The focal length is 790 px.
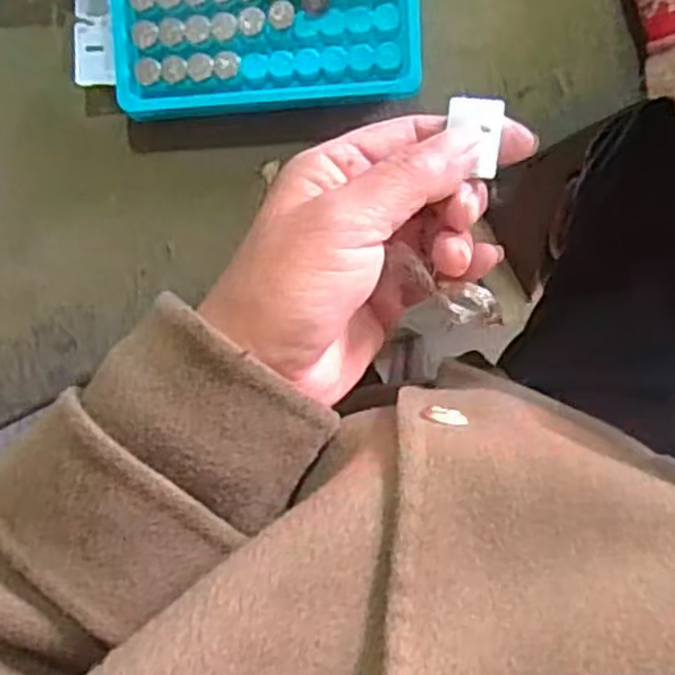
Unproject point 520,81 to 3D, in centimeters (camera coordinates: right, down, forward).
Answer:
(7.9, -11.1, 34.3)

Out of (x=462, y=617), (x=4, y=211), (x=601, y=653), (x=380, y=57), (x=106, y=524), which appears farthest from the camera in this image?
(x=4, y=211)

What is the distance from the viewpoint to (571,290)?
0.472 metres

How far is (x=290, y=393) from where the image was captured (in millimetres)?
262

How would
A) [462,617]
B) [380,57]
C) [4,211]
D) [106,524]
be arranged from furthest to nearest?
[4,211] > [380,57] > [106,524] > [462,617]

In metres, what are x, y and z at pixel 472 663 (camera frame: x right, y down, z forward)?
(0.036, 0.087, 0.207)

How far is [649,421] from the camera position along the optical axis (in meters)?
0.428

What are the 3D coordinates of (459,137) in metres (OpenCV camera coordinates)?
(0.042, -0.068, 0.273)

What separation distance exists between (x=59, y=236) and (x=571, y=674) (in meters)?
0.287

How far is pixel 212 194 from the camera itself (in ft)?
1.173

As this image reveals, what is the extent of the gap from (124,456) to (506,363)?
0.312 m

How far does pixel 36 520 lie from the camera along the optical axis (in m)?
0.259

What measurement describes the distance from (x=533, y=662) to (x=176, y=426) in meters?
0.128

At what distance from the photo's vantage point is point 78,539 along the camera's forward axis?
25.5cm

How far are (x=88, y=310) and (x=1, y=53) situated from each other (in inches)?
4.83

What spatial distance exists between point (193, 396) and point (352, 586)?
3.16 inches

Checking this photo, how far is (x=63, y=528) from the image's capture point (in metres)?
0.256

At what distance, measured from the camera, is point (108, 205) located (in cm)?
36.6

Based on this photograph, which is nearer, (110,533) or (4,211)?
(110,533)

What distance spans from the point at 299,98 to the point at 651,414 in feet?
0.826

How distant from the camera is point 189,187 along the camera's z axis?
36.0cm

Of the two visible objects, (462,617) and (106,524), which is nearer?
(462,617)
